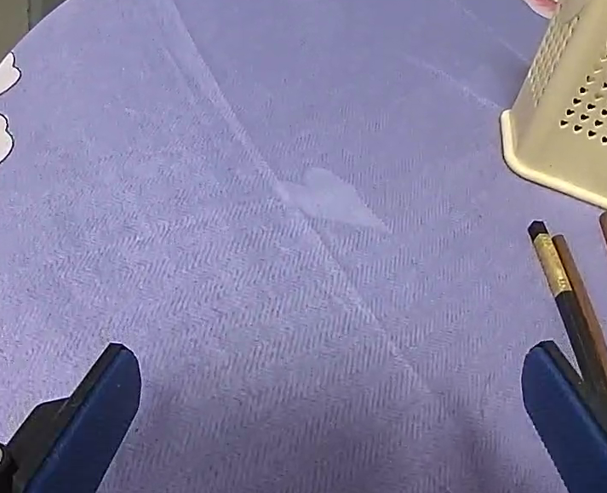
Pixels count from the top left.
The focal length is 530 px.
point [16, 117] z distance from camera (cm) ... 21
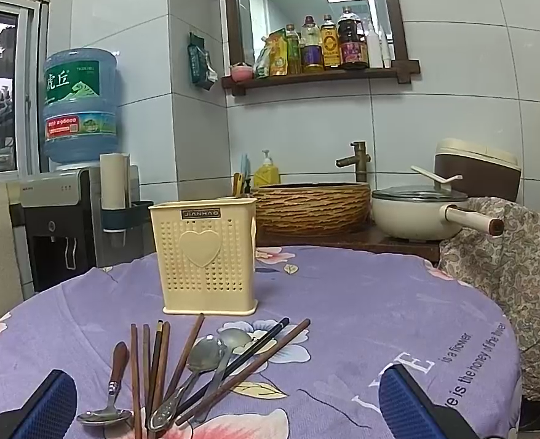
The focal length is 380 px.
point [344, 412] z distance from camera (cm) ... 26
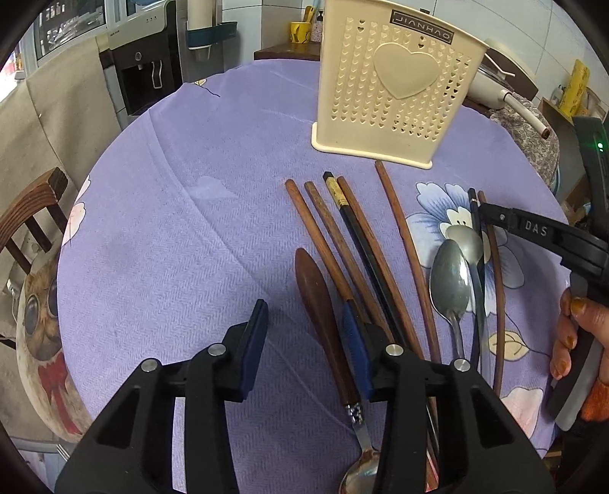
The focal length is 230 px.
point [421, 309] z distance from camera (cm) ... 13
